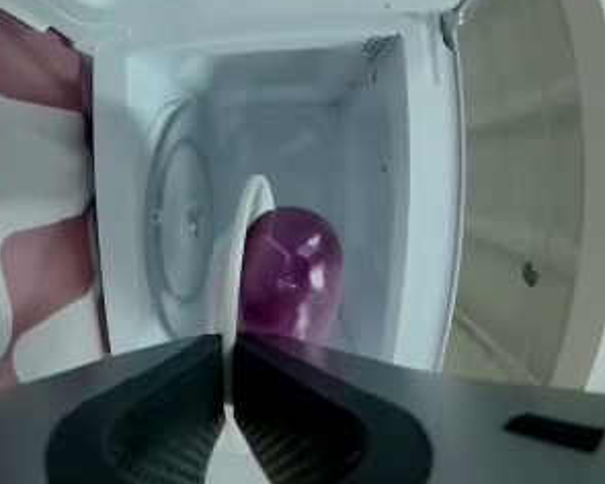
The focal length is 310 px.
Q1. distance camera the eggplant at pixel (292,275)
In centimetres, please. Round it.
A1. 12

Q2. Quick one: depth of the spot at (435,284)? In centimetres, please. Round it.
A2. 20

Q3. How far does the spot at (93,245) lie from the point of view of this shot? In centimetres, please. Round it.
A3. 20

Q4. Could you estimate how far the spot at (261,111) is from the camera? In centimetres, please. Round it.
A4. 40

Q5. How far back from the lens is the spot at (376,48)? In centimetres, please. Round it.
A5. 19

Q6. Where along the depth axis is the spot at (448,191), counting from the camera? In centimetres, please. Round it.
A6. 19

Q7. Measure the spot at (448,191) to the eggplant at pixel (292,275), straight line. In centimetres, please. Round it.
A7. 12

